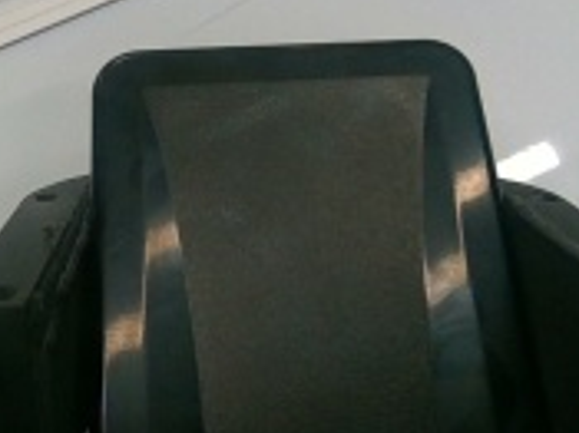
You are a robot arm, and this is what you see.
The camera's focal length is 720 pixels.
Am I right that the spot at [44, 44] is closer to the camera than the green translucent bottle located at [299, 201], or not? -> not in the image
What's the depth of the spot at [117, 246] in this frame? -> about 7.6 centimetres
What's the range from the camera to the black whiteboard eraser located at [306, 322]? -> about 7.6 centimetres
